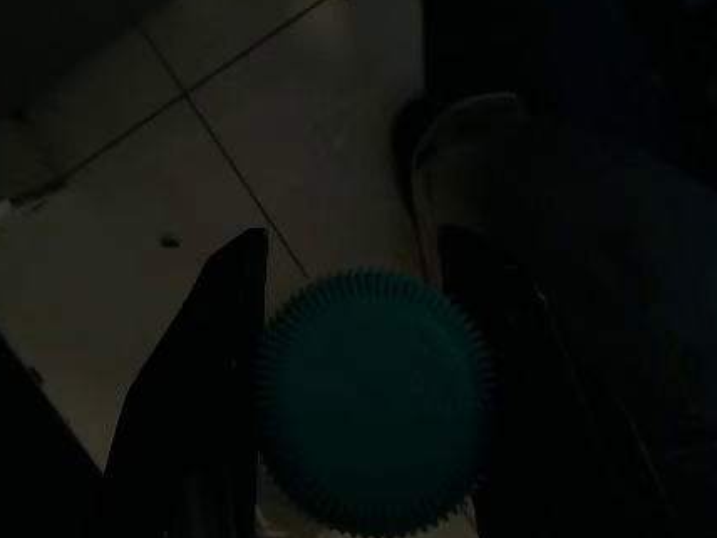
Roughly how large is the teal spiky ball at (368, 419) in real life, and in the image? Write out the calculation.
Physical span ≈ 2.8 cm
Edge pixels: (355, 533), (386, 275)
Span in pixels = √((386 - 355)² + (533 - 275)²) = 260 px
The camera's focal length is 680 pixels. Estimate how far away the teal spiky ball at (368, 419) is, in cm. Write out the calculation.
Distance from the camera = focal length × physical span / span in pixels = 680 × 2.8 / 260 = 7.3 cm
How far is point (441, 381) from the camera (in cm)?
7.1
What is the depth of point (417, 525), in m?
0.075
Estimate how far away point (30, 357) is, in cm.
69.9
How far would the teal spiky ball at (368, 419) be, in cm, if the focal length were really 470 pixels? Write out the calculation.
Distance from the camera = focal length × physical span / span in pixels = 470 × 2.8 / 260 = 5.1 cm
